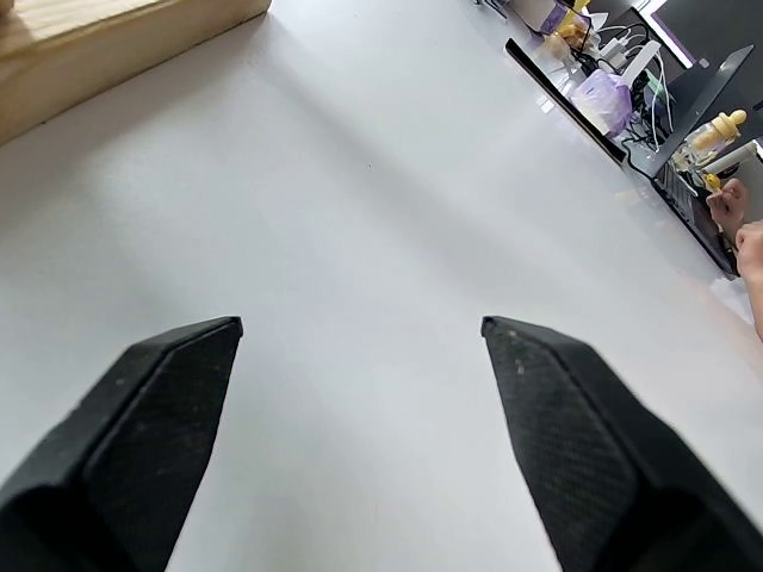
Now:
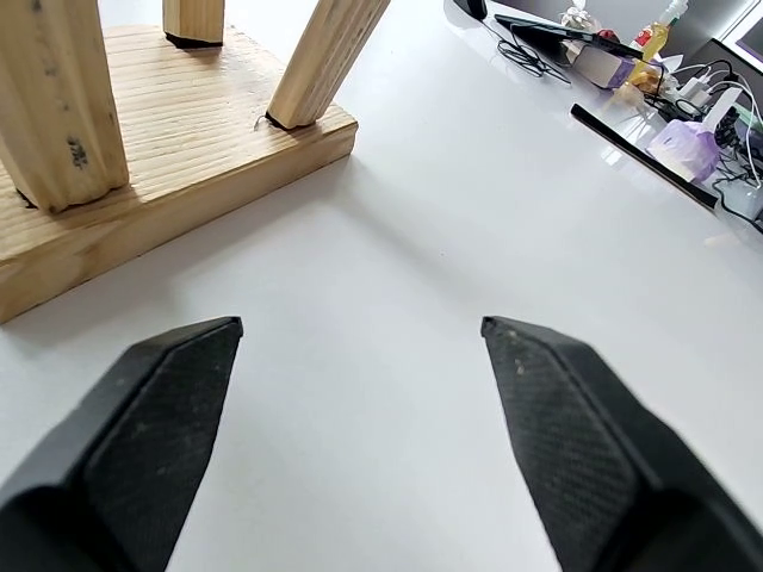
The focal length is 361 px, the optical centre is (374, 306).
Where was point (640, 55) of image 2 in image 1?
[571, 4]
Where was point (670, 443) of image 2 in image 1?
on the gripper
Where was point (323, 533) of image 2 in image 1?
[191, 508]
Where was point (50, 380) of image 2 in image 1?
out of view
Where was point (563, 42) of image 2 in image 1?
out of view
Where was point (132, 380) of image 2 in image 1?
on the gripper
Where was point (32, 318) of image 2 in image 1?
out of view
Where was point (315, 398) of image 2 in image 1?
hidden
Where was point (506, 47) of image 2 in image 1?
out of view
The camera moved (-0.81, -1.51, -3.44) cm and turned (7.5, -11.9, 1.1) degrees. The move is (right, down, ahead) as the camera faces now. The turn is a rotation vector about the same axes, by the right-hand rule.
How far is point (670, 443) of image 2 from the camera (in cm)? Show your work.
Same point in image 1: it moves with the camera, so can't triangulate
Depth ~ 5.3 cm
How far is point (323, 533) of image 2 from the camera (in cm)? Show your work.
Same point in image 1: (191, 508)
Lens distortion: small
With the camera's turn undone = (191, 508) rotated by (-7.5, 11.9, -1.1) degrees = (271, 558)
Shift in x = 271 - 323 = -52 px
Pixels from centre = 271 - 374 = -103 px
Depth = (focal length * move right - pixels from centre * move ahead) / shift = (361 * (-0.81) - (-103) * (-3.44)) / (-52) = (-292.41 - 354.32) / (-52) = -646.73 / (-52) = 12.4 cm
